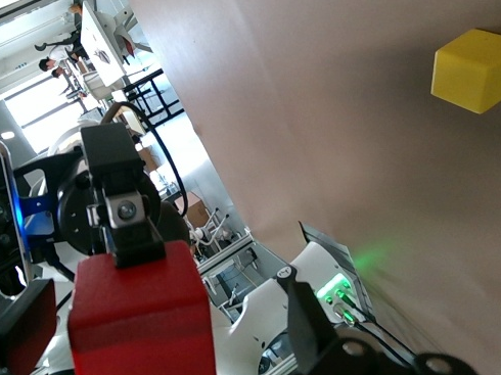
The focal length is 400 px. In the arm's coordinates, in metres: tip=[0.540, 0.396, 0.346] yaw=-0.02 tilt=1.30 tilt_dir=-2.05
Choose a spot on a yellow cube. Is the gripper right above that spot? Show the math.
Yellow cube: at (477, 67)
Going straight down, the gripper lands at: (175, 290)
Gap right in the picture ≈ -0.019 m (measured in the arm's xy plane; from this camera angle, the point appears right of the landing spot)
Gap up in the picture ≈ -0.090 m (measured in the arm's xy plane; from this camera angle, the point appears above the landing spot)
Picture right, in the arm's axes = (cos(yaw), sin(yaw)) = (cos(-0.02), sin(-0.02)) = (1.000, -0.020)
Picture up, in the arm's axes = (-sin(yaw), cos(yaw)) = (0.020, 1.000)
Move = gap right × picture right + gap up × picture up = -0.019 × (1.000, -0.020) + (-0.090) × (0.020, 1.000) = (-0.021, -0.090) m
Goal = tip + move = (0.540, 0.396) + (-0.021, -0.090) = (0.519, 0.306) m
Distance to move = √((-0.021)² + (-0.090)²) = 0.092 m
Lined up (within 0.02 m)? 0.092 ≥ 0.02, so no
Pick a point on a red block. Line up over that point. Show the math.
Red block: at (139, 323)
Going straight down, the gripper lands at: (175, 290)
Gap right in the picture ≈ 0.004 m
Gap up in the picture ≈ 0.007 m (measured in the arm's xy plane; from this camera angle, the point appears below the landing spot)
Picture right, in the arm's axes = (cos(yaw), sin(yaw)) = (cos(-0.02), sin(-0.02)) = (1.000, -0.020)
Picture up, in the arm's axes = (-sin(yaw), cos(yaw)) = (0.020, 1.000)
Move = gap right × picture right + gap up × picture up = 0.004 × (1.000, -0.020) + 0.007 × (0.020, 1.000) = (0.004, 0.007) m
Goal = tip + move = (0.540, 0.396) + (0.004, 0.007) = (0.544, 0.403) m
Distance to move = √(0.004² + 0.007²) = 0.008 m
Lined up to begin with (within 0.02 m)? 0.008 < 0.02, so yes
